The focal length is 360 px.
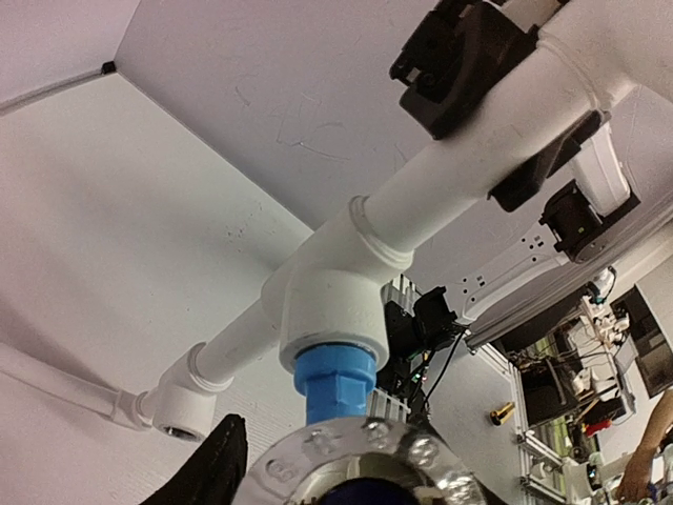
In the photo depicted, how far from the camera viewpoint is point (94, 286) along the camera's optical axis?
355mm

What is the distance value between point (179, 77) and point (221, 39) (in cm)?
11.7

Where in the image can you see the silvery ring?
[363, 458]

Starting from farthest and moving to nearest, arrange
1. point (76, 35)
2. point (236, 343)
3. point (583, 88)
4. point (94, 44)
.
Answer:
point (94, 44) → point (76, 35) → point (236, 343) → point (583, 88)

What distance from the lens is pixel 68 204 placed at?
1.261 ft

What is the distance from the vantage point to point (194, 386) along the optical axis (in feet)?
0.666

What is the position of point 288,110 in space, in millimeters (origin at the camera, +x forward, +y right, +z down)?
(611, -70, -243)

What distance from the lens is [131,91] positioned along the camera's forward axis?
589 millimetres

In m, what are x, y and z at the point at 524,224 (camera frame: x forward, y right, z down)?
(0.644, 0.394, -0.043)

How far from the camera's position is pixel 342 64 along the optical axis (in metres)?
0.550

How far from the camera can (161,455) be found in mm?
297

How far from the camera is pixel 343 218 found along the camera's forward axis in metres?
0.128

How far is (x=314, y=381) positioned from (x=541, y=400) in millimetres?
2679

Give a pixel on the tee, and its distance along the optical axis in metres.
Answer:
[328, 307], 0.115 metres

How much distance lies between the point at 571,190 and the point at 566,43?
1.381ft

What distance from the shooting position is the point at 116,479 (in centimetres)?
25.1

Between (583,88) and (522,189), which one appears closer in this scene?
(583,88)

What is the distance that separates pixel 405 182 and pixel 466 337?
2.656 feet

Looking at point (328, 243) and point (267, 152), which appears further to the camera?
point (267, 152)
